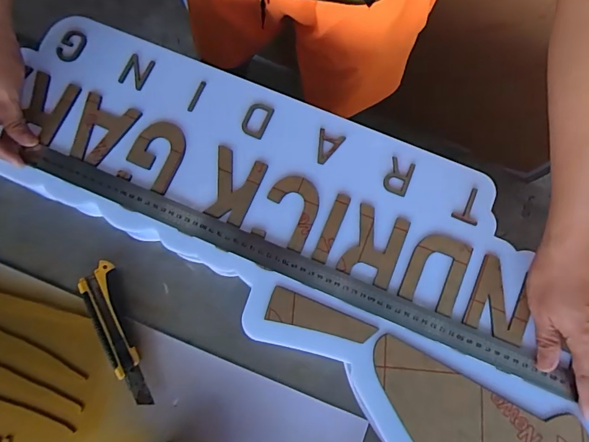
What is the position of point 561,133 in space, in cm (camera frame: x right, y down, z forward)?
(23.4, -7.6, 36.1)

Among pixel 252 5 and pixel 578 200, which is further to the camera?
pixel 252 5

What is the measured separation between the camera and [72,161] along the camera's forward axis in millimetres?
475

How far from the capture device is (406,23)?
588 mm

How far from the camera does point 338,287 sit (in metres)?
0.45

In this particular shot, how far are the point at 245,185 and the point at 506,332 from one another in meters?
0.32

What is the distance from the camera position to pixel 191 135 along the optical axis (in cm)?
48.6

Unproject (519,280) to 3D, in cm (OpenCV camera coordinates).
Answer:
(24.5, 6.4, 44.9)

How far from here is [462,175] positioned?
18.62 inches

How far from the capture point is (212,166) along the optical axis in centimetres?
47.5

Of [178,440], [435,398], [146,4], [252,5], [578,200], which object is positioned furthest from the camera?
[146,4]

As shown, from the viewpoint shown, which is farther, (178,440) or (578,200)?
(178,440)

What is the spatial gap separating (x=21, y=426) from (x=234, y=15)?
2.056 ft

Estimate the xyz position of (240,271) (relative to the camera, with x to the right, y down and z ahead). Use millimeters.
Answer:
(-60, 56, 453)

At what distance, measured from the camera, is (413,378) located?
0.42 metres

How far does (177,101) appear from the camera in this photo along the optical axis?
1.618 feet

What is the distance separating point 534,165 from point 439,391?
2.692 feet

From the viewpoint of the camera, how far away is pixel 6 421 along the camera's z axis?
47.5cm

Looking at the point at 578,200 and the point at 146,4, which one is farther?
the point at 146,4

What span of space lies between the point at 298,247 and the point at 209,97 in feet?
0.69

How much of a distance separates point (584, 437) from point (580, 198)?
0.24 m

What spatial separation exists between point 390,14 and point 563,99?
0.29m

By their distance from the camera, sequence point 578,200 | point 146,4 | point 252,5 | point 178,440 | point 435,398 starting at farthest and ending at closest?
point 146,4 → point 252,5 → point 178,440 → point 435,398 → point 578,200
